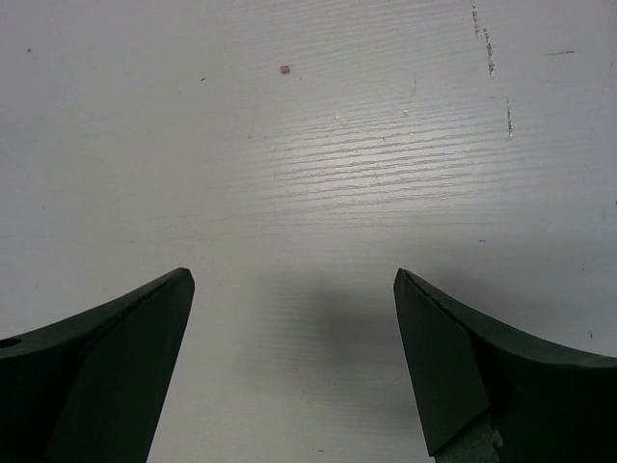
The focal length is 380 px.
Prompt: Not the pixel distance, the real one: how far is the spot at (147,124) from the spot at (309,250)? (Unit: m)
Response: 0.140m

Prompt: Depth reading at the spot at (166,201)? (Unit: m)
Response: 0.252m

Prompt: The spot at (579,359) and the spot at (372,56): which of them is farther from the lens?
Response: The spot at (372,56)

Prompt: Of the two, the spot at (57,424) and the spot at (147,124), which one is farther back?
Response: The spot at (147,124)

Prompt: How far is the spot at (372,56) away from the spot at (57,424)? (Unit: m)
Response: 0.210m

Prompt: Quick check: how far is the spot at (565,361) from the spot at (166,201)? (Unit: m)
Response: 0.238m

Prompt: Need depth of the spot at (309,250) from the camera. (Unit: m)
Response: 0.225m

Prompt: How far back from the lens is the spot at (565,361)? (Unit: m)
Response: 0.064m

